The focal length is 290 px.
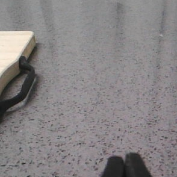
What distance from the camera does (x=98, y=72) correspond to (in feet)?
1.132

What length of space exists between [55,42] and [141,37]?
0.419ft

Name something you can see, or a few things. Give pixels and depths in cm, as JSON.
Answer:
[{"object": "black strap handle", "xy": [25, 88], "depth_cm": 29.3}]

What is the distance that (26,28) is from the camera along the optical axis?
50.3 cm

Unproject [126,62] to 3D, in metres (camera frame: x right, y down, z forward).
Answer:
(0.047, -0.032, 0.365)

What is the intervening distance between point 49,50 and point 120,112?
181mm

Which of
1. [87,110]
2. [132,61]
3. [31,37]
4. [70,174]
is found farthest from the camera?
[31,37]

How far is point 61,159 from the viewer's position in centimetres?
21.9

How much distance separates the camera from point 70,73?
0.346m

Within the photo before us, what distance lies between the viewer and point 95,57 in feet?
1.264

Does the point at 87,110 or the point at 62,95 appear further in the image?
the point at 62,95

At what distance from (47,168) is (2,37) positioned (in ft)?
0.802

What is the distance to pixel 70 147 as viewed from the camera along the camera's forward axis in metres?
0.230

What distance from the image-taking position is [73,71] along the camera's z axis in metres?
0.350

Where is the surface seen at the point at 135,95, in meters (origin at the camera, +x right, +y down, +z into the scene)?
(0.047, 0.007, 0.293)

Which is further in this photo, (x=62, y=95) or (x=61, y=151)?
(x=62, y=95)

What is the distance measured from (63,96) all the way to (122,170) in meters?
0.209

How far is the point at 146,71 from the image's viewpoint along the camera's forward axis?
340 mm
